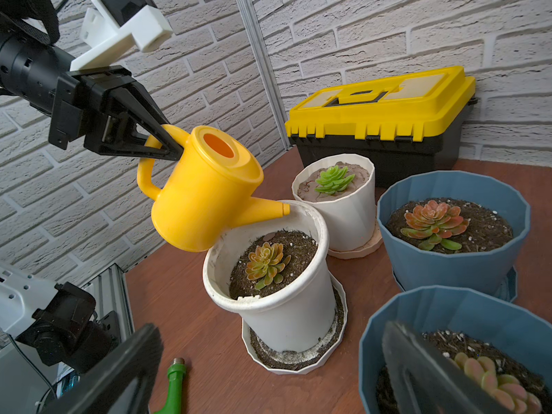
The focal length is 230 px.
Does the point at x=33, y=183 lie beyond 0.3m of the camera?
yes
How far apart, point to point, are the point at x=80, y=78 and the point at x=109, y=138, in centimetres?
approximately 5.8cm
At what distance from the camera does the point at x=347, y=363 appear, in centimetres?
approximately 29.4cm
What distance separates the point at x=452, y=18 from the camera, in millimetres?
approximately 421mm
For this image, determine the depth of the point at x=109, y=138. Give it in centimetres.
approximately 25.5cm
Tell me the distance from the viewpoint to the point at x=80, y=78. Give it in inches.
approximately 8.6in
